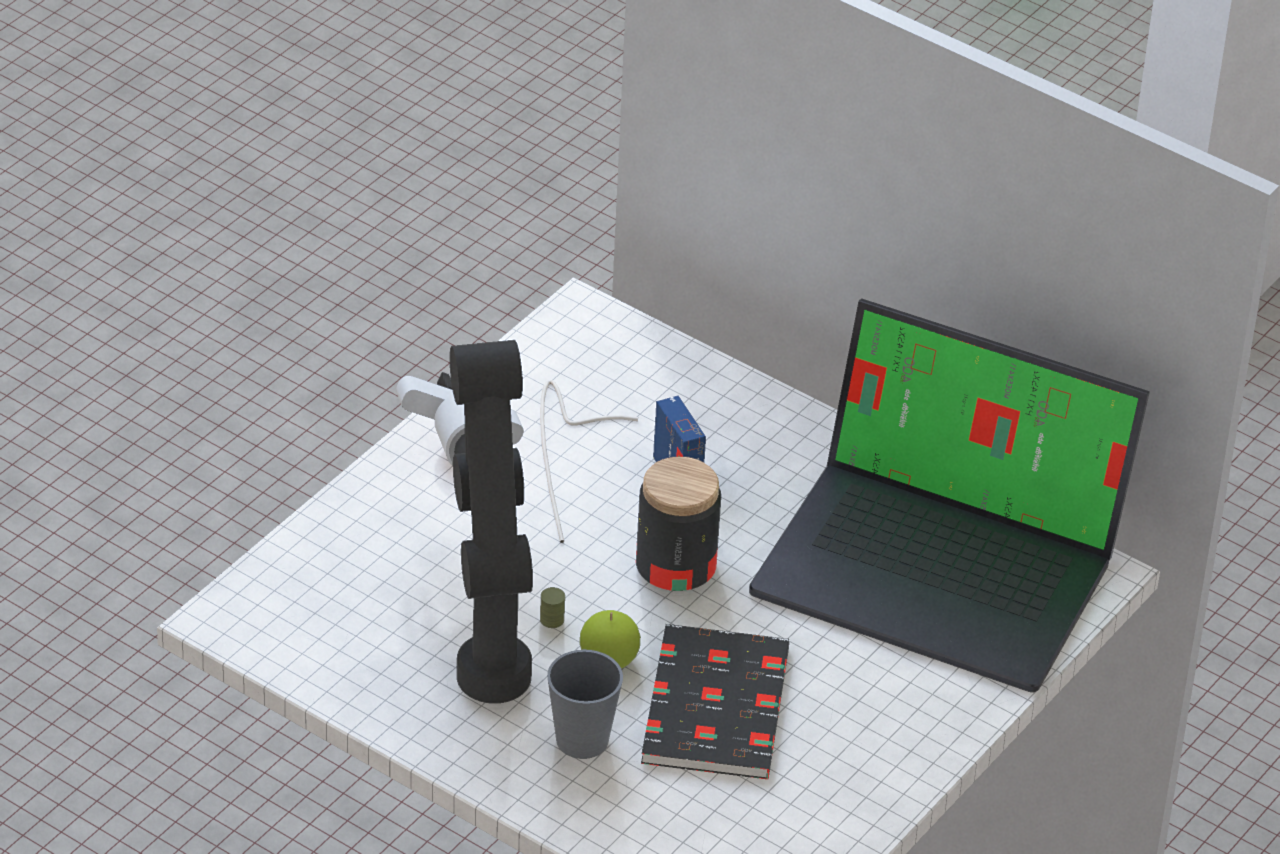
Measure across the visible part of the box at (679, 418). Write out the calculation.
Actual size ≈ 6.8 cm
Opposite edges: (679, 456), (680, 398)
Size in pixels = √((680 − 679)² + (456 − 398)²) = 58 px
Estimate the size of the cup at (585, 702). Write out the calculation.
Actual size ≈ 11.2 cm
Opposite edges: (585, 650), (585, 758)
Size in pixels = 758 − 650 = 108 px
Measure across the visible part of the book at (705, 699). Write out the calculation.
Actual size ≈ 13.4 cm
Opposite edges: (653, 691), (778, 711)
Size in pixels = √((778 − 653)² + (711 − 691)²) = 127 px
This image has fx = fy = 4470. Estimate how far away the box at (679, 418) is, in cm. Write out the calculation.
Depth = focal length × actual size ÷ size in pixels = 4470 × 6.8 ÷ 58 = 524.1 cm
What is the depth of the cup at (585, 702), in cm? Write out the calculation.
Depth = focal length × actual size ÷ size in pixels = 4470 × 11.2 ÷ 108 = 463.6 cm
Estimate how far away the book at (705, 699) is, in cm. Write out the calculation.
Depth = focal length × actual size ÷ size in pixels = 4470 × 13.4 ÷ 127 = 471.6 cm
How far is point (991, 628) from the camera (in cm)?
479.2
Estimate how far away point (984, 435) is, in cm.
488.4
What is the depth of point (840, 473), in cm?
496.7
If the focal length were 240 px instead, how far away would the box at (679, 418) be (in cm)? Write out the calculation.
Depth = focal length × actual size ÷ size in pixels = 240 × 6.8 ÷ 58 = 28.1 cm
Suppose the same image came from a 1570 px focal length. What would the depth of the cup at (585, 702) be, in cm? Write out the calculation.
Depth = focal length × actual size ÷ size in pixels = 1570 × 11.2 ÷ 108 = 162.8 cm
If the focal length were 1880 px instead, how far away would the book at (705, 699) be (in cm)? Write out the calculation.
Depth = focal length × actual size ÷ size in pixels = 1880 × 13.4 ÷ 127 = 198.4 cm
